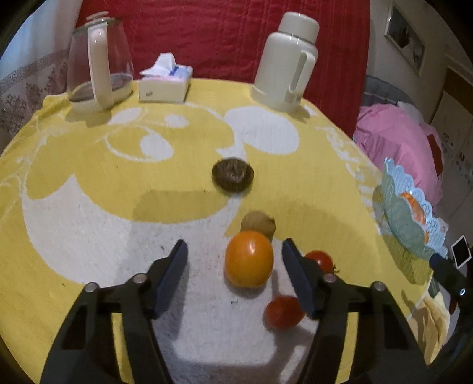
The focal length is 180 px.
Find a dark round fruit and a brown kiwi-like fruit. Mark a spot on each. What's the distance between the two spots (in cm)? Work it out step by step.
Dark round fruit: pixel (233, 176), depth ≈ 17.7 cm
Brown kiwi-like fruit: pixel (258, 225), depth ≈ 14.3 cm
Gap in the image plane ≈ 4.7 cm
Depth gap = 17.7 − 14.3 = 3.4 cm
Distance = √(gap in the image plane² + depth gap²) = √(4.7² + 3.4²) = 5.8 cm
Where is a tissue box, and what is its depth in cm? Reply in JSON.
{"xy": [165, 83], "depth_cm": 26.8}
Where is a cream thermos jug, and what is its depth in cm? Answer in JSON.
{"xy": [287, 62], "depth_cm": 28.8}
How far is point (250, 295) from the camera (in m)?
0.123
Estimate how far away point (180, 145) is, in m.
0.218
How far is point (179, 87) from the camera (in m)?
0.280
